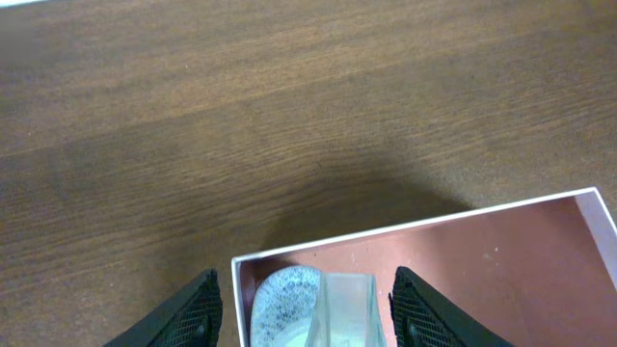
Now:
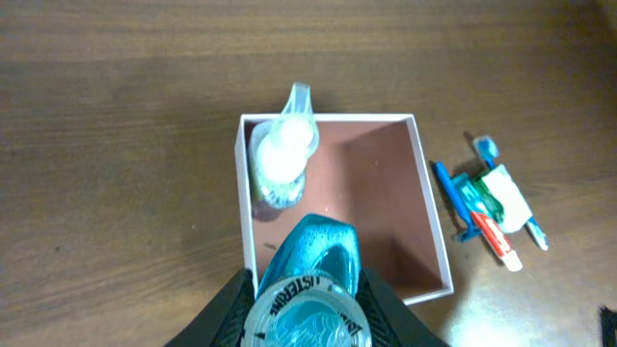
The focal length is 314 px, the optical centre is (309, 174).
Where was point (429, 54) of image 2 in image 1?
[557, 38]
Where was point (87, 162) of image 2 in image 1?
[24, 320]
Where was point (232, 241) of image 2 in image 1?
out of view
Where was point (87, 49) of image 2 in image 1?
[28, 135]
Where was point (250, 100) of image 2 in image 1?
[269, 173]
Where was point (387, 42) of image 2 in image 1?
[481, 34]
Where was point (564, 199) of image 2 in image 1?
out of view
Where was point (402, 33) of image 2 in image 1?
[504, 13]
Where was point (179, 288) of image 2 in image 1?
out of view
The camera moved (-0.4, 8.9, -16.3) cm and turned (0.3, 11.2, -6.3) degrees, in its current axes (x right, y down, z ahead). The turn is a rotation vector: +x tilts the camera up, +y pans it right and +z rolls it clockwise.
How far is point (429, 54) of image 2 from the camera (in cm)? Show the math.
Match in image 1: (557, 38)
Lens distortion: small
Without the rotation = (557, 38) rotated by (-0.3, -11.2, 6.3) degrees = (480, 78)
Parallax in x = 480 - 429 = 51 px
Pixels from centre = 480 - 309 = 171 px
Depth = (focal length * move right - pixels from centre * move ahead) / parallax = (314 * (-0.4) - 171 * (-16.3)) / 51 = (-125.6 - (-2787.3)) / 51 = 2661.7 / 51 = 52.2 cm
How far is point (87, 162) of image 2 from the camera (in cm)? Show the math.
Match in image 1: (24, 320)
Lens distortion: small
Without the rotation = (24, 320) rotated by (-0.3, -11.2, 6.3) degrees = (-136, 315)
Parallax in x = -136 - 87 = -223 px
Pixels from centre = -136 - 309 = -445 px
Depth = (focal length * move right - pixels from centre * move ahead) / parallax = (314 * (-0.4) - (-445) * (-16.3)) / (-223) = (-125.6 - 7253.5) / (-223) = -7379.1 / (-223) = 33.1 cm
